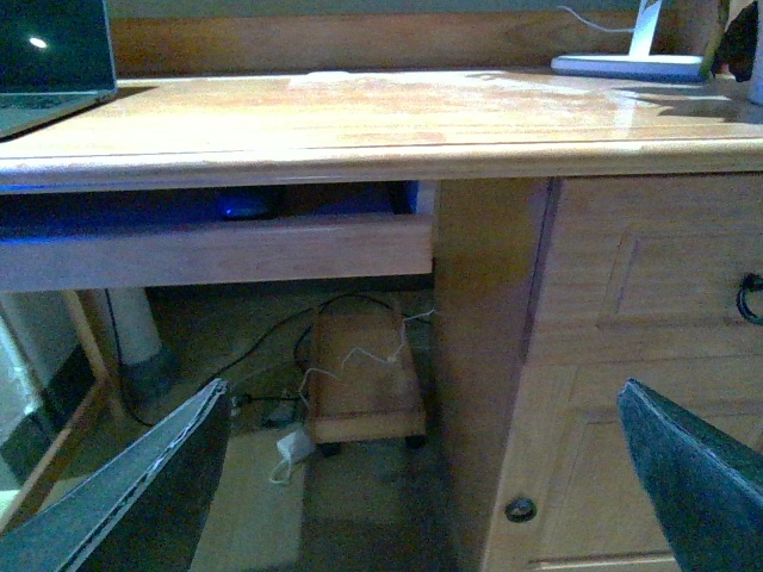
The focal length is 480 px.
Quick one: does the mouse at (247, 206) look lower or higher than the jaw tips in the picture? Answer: Higher.
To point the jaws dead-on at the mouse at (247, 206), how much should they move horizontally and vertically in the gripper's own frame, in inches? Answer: Left: 4.4 in, then down: 2.2 in.
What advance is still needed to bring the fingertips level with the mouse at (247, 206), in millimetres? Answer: 273 mm.
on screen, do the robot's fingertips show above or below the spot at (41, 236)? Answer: Below.
